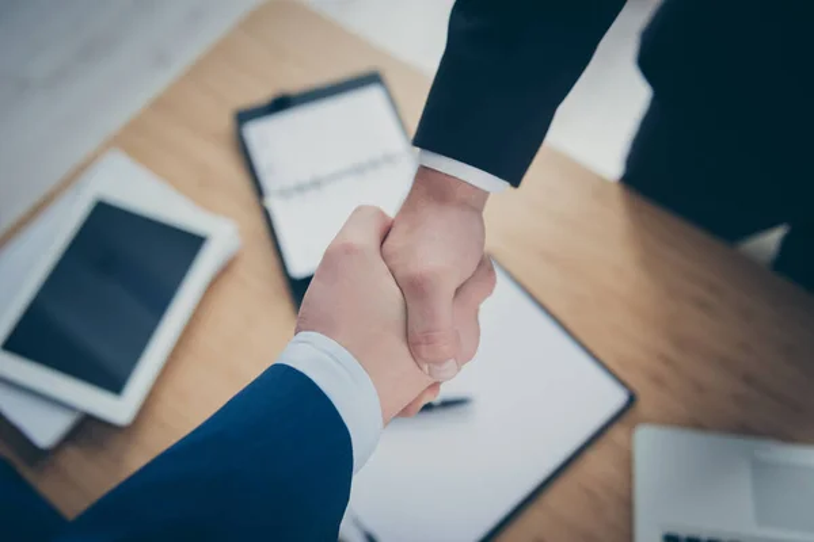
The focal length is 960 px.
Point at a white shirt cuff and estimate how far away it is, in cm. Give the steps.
Location: (339, 388)
Endpoints: (303, 332), (376, 443)
Size in the image = sqrt((376 - 303)^2 + (443 - 332)^2) = 133 px
Actual size ≈ 8.5 cm
Distance = focal length * actual size / size in the image = 960 * 8.5 / 133 = 61.4 cm
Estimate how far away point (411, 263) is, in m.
0.678
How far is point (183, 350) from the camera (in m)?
0.720
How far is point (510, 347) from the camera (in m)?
0.711
